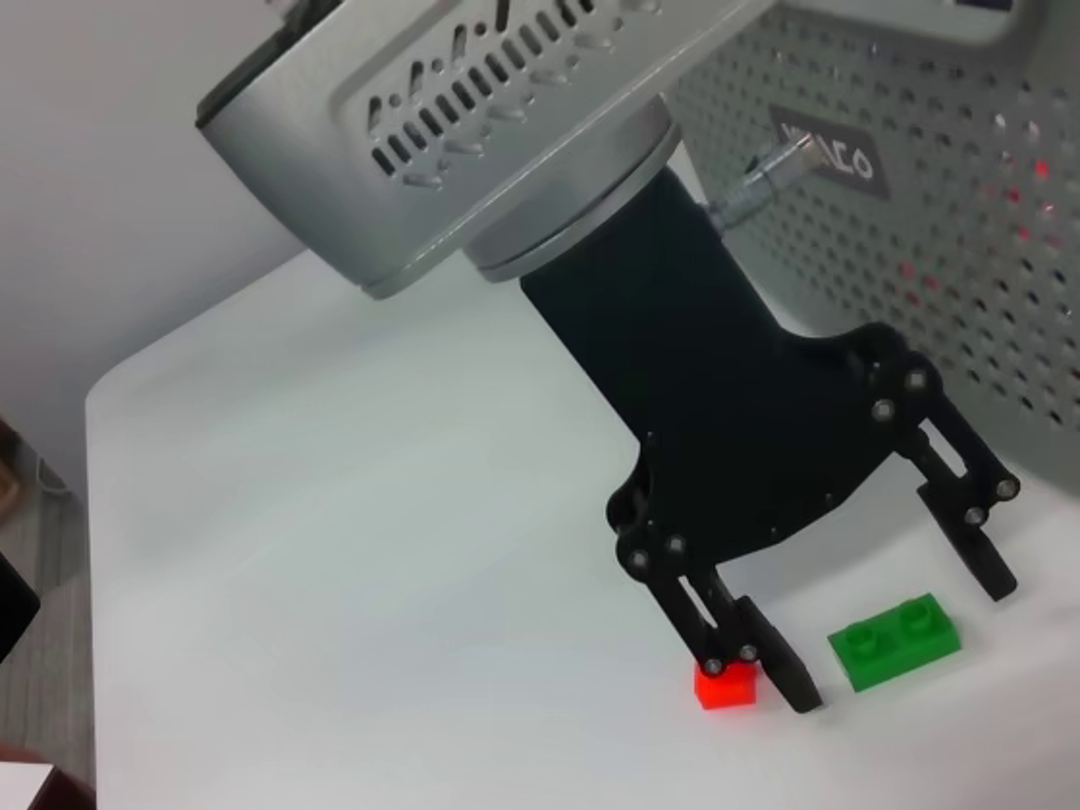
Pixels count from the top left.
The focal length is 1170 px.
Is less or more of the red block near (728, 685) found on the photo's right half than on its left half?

More.

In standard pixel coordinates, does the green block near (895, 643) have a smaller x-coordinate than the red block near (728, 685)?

No.

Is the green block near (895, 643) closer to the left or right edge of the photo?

Right.

